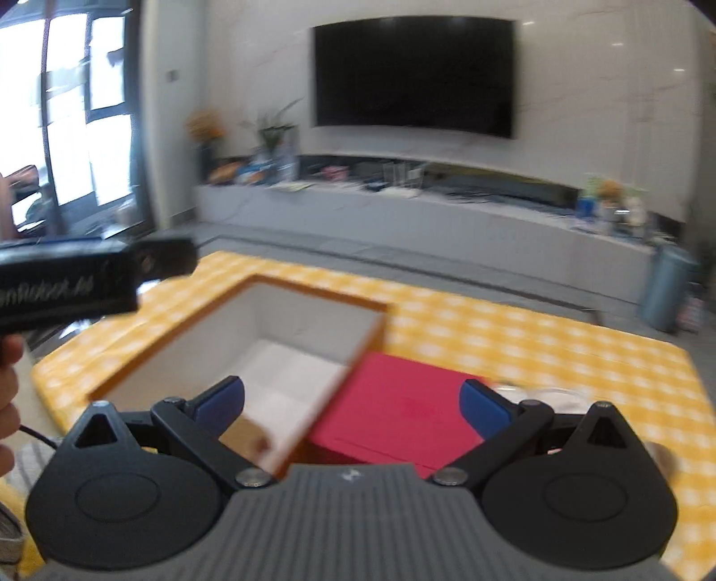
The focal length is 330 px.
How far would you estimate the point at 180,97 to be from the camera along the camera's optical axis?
2047mm

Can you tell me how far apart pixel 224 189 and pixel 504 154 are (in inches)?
73.67

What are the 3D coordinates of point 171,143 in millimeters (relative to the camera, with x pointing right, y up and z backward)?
(-1445, 1262, -2161)

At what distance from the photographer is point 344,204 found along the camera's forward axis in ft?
6.131

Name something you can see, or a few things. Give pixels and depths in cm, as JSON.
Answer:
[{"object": "box", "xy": [287, 340], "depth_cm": 49.0}]

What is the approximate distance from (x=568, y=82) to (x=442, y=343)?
171.1cm

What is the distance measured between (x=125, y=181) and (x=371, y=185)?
237.3cm

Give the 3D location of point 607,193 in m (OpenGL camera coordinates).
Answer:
(1.345, 0.575, -1.333)

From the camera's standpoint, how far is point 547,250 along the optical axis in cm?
147.7

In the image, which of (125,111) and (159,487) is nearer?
(159,487)

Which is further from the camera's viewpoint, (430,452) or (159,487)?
(430,452)

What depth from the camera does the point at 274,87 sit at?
6.297 feet

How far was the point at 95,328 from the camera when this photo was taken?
0.531 metres

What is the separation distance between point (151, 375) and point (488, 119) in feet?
5.789

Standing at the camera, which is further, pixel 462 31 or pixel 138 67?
pixel 138 67

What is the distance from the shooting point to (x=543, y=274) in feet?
5.046

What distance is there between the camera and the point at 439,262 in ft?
5.662

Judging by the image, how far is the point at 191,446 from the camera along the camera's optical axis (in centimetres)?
6.3
